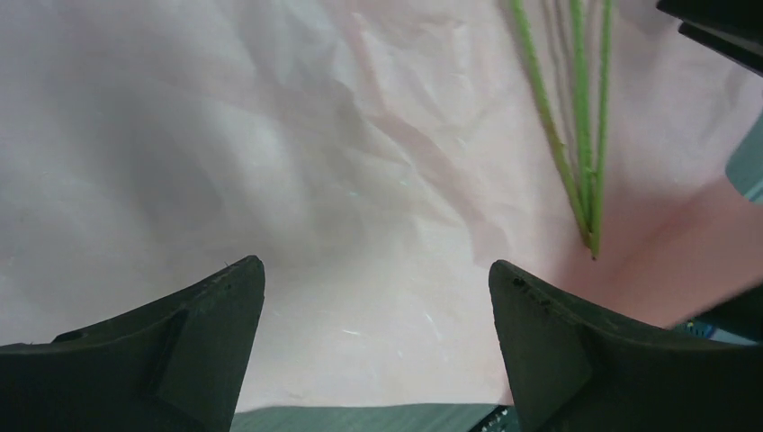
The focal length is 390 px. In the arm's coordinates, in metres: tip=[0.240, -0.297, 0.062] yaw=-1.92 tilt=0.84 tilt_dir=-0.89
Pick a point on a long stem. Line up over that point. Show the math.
Long stem: pixel (534, 67)
Going straight down, the gripper lands at: (331, 241)
Gap right in the picture ≈ 0.127 m
Gap up in the picture ≈ 0.090 m
Picture right, in the arm's axes = (cos(yaw), sin(yaw)) = (cos(-1.92), sin(-1.92)) = (-0.342, -0.940)
Picture up, in the arm's axes = (-sin(yaw), cos(yaw)) = (0.940, -0.342)
Move = gap right × picture right + gap up × picture up = 0.127 × (-0.342, -0.940) + 0.090 × (0.940, -0.342) = (0.041, -0.150) m
Goal = tip + move = (0.240, -0.297) + (0.041, -0.150) = (0.281, -0.447) m
Length of the move = √(0.041² + (-0.150)²) = 0.156 m
Lined up before the move (within 0.02 m)? 0.156 ≥ 0.02, so no
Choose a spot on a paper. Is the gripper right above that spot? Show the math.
Paper: pixel (303, 132)
Going straight down, the gripper lands at: (331, 241)
Gap right in the picture ≈ -0.013 m
Gap up in the picture ≈ 0.051 m
Picture right, in the arm's axes = (cos(yaw), sin(yaw)) = (cos(-1.92), sin(-1.92)) = (-0.342, -0.940)
Picture up, in the arm's axes = (-sin(yaw), cos(yaw)) = (0.940, -0.342)
Move = gap right × picture right + gap up × picture up = -0.013 × (-0.342, -0.940) + 0.051 × (0.940, -0.342) = (0.052, -0.005) m
Goal = tip + move = (0.240, -0.297) + (0.052, -0.005) = (0.292, -0.302) m
Length of the move = √(0.052² + (-0.005)²) = 0.052 m
Lined up (within 0.02 m)? 0.052 ≥ 0.02, so no
